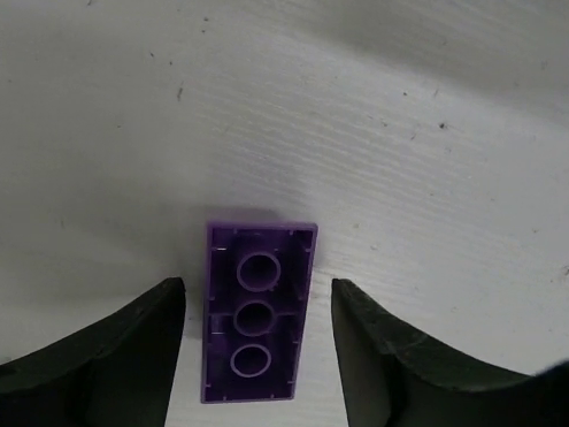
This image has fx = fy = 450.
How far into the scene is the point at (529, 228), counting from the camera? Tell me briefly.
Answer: Depth: 17.2 centimetres.
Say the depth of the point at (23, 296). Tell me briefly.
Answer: Depth: 14.2 centimetres.
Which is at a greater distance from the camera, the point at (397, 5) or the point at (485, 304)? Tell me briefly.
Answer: It's the point at (485, 304).
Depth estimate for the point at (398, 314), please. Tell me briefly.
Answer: Roughly 17.4 centimetres.
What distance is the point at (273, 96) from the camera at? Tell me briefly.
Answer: The depth is 13.7 centimetres.
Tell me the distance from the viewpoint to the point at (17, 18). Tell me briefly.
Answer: The point at (17, 18) sits about 11.7 centimetres away.
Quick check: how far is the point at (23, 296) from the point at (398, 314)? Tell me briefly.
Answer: Around 13.4 centimetres.
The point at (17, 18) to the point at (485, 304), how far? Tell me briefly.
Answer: Straight line: 18.6 centimetres.
